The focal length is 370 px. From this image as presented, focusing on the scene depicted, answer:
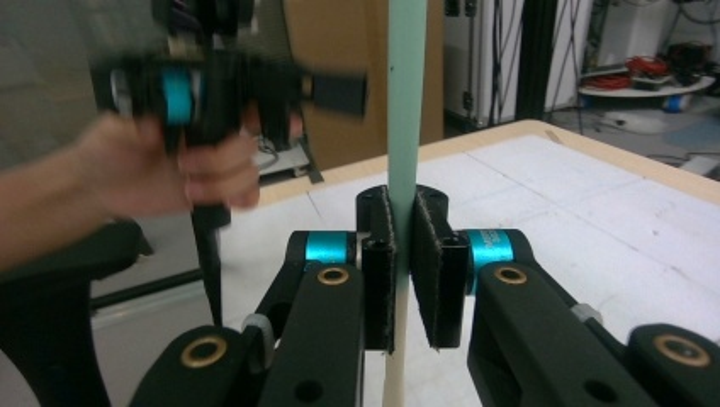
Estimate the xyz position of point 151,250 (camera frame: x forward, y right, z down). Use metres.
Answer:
(1.645, -0.930, 0.212)

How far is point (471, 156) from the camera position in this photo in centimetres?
56.3

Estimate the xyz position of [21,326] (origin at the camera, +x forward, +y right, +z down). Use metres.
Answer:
(0.362, -0.333, 0.122)

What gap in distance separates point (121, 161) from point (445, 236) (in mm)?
223

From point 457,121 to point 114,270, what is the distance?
225.2cm

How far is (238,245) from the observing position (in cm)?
43.2

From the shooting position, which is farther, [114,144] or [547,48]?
[547,48]

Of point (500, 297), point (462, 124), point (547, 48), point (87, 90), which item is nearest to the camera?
point (500, 297)

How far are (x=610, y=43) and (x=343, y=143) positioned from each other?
2.21 metres

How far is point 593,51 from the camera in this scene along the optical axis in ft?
9.09

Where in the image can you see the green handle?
(408, 102)

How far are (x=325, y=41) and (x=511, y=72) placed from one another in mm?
889

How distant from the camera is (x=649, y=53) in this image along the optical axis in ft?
8.59

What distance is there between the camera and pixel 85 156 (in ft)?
0.75

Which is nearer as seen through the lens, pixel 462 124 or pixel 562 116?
pixel 462 124

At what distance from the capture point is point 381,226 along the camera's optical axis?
0.274ft

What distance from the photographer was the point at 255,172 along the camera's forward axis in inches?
9.95

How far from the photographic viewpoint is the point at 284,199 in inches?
20.66
